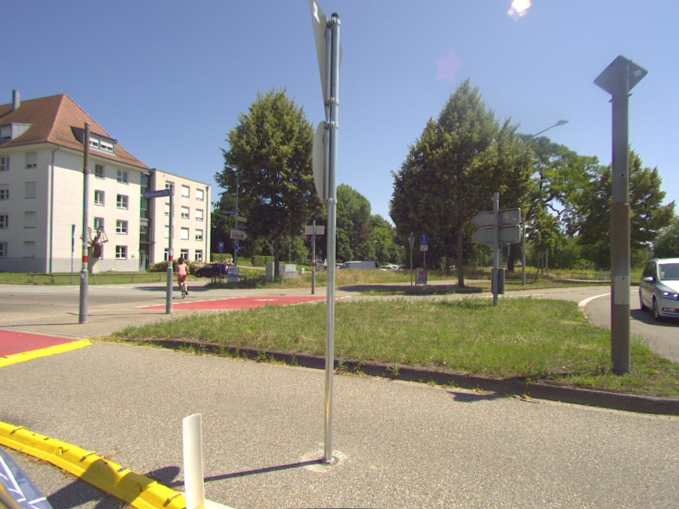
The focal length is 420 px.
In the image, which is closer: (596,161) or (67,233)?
(596,161)

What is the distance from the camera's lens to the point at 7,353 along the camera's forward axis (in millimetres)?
6717

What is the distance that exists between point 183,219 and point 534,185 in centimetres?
4411

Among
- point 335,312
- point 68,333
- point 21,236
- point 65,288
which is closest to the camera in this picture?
point 68,333

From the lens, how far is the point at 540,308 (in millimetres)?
12393

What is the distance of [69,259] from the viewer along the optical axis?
40.4 m

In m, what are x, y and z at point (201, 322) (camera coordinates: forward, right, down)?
(9.63, -3.13, 1.50)

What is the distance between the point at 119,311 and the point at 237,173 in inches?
591

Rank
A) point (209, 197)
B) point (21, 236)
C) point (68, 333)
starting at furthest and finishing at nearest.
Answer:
point (209, 197), point (21, 236), point (68, 333)

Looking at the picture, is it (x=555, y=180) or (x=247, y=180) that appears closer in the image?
(x=247, y=180)

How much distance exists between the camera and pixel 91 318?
11.2 metres

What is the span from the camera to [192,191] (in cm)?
5692

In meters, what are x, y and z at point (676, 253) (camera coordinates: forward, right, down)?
(68.98, 54.86, -0.22)

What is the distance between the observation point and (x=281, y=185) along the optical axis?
2673cm

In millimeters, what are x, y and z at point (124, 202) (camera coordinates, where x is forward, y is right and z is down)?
(48038, -24402, -5774)

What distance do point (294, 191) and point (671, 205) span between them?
3270 centimetres

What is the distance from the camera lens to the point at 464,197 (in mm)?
23370

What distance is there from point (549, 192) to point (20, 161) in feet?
166

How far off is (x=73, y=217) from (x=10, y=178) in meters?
6.76

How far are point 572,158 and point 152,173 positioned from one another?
1798 inches

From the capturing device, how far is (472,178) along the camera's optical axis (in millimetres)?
22147

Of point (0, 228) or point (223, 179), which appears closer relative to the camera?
point (223, 179)

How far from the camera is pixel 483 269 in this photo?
45.2 m
